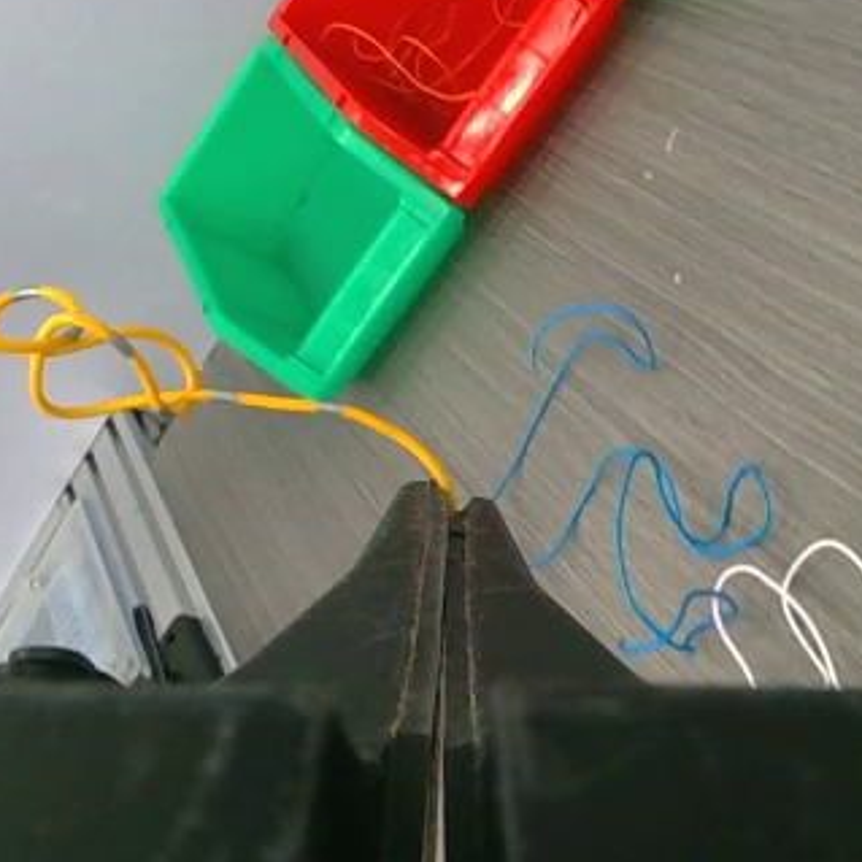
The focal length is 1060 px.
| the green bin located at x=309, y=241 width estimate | 11.8 centimeters |
